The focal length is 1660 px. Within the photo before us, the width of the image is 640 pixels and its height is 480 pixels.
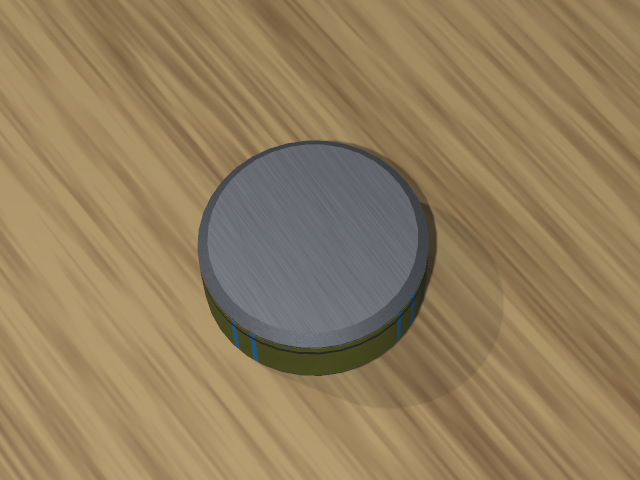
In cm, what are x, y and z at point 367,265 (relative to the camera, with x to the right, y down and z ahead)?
(1.7, 0.9, 59.9)

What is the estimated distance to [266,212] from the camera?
609 millimetres

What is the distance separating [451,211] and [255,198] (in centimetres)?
8.3

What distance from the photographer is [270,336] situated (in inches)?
23.24

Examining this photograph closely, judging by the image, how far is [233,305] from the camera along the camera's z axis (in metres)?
0.594

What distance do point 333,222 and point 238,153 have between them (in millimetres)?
72

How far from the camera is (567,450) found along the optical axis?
23.71 inches

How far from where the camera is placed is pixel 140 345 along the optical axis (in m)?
0.625

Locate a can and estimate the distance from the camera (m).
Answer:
(313, 257), 0.601 m

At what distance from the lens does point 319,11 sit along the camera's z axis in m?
0.690

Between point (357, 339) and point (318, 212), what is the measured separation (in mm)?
51

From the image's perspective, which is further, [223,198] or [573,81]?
[573,81]

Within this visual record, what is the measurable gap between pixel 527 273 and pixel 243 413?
0.398ft

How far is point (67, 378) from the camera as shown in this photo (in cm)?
62.0

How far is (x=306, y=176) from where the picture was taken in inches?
24.24

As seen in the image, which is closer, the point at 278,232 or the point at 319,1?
the point at 278,232

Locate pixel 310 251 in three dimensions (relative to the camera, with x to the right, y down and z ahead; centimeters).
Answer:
(-0.3, 0.4, 60.2)

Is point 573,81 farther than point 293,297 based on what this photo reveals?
Yes
